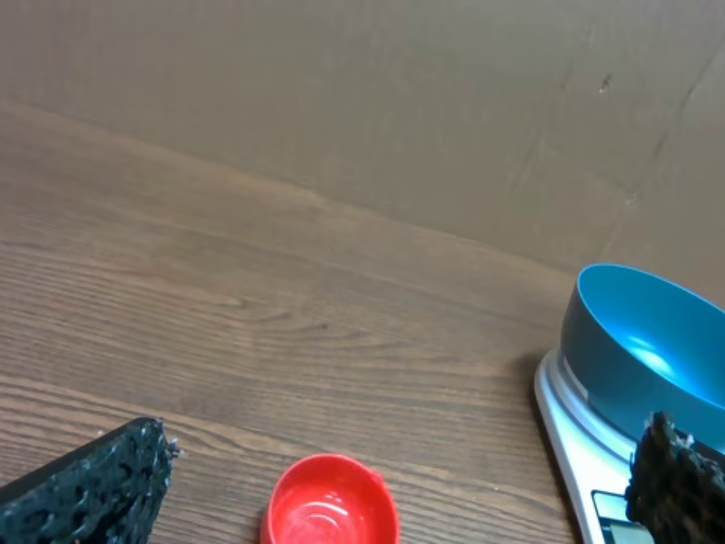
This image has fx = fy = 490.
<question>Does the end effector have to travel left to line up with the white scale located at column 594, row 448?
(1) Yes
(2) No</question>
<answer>2</answer>
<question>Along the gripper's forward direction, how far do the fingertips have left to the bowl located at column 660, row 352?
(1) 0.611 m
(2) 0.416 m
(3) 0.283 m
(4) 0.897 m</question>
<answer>3</answer>
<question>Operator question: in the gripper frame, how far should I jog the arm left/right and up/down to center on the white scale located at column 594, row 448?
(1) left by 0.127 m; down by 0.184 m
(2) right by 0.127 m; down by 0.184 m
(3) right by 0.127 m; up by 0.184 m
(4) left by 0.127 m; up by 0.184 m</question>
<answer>2</answer>
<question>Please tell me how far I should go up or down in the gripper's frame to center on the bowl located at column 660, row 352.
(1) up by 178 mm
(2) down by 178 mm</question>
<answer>2</answer>
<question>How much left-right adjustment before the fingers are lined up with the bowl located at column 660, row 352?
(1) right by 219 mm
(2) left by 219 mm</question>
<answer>1</answer>
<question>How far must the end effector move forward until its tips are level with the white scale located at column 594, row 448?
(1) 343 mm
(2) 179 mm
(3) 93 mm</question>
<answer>2</answer>
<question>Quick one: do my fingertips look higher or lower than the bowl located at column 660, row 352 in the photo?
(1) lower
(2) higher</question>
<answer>1</answer>
